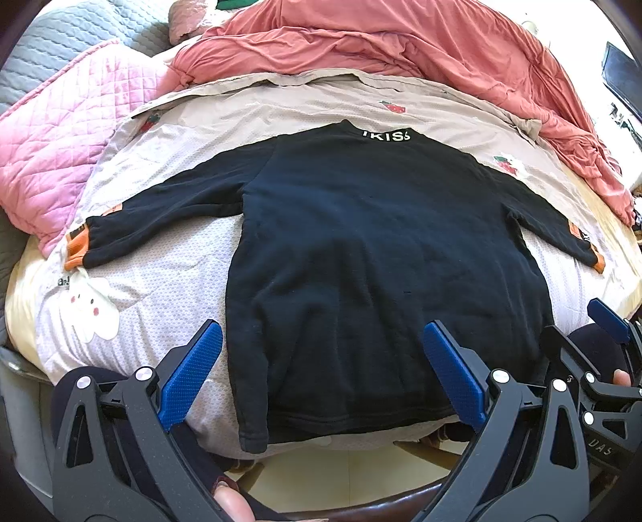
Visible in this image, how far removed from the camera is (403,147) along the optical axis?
1.250 ft

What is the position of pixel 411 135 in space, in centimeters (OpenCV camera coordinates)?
(17.2, -22.5, 40.3)

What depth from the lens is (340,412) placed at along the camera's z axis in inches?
7.38

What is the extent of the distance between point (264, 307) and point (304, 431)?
127 millimetres

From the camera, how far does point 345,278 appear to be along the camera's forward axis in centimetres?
23.8

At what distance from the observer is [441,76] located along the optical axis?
1.726 feet

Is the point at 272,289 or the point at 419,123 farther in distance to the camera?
the point at 419,123

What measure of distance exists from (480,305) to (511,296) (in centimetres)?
5.8

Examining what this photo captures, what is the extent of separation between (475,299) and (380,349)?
5.00 inches

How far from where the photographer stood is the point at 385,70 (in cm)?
56.1

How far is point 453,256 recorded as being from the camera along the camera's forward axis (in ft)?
0.866

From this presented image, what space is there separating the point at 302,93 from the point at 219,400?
0.596 m

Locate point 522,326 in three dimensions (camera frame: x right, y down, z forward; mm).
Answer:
(247, 85, 217)

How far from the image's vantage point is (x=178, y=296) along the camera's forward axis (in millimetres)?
231

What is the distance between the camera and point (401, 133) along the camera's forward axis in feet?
1.282

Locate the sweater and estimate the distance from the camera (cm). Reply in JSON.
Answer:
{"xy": [361, 261], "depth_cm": 24.5}

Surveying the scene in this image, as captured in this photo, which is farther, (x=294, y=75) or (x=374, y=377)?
(x=294, y=75)
